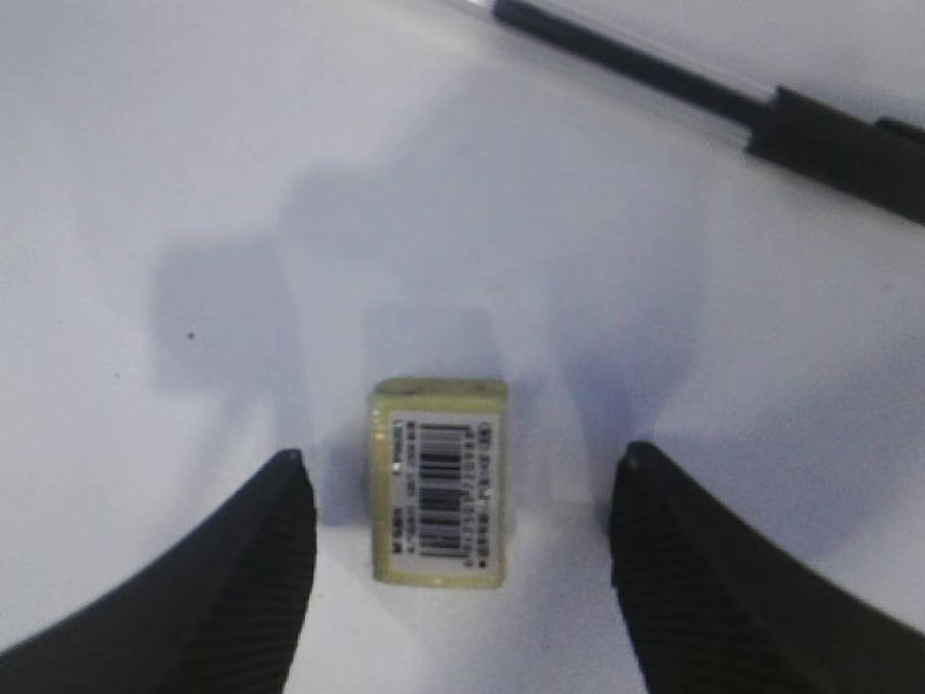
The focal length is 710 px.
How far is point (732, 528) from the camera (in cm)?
8.9
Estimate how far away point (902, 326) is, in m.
0.11
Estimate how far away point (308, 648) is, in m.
0.14
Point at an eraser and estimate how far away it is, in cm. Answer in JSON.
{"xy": [438, 498], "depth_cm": 11.3}
